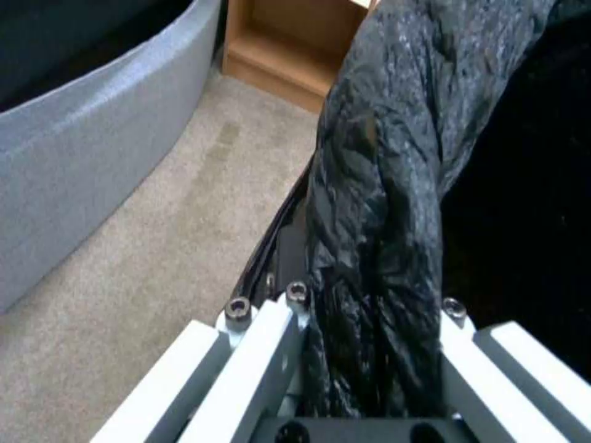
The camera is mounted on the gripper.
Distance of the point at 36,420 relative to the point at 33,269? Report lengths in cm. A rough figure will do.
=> 15 cm
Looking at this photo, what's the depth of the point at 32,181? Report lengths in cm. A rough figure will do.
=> 37 cm
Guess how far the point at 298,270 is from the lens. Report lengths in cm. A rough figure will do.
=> 10 cm
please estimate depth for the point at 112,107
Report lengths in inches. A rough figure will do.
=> 18 in
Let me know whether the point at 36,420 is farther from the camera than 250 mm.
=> yes
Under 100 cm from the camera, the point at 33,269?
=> yes
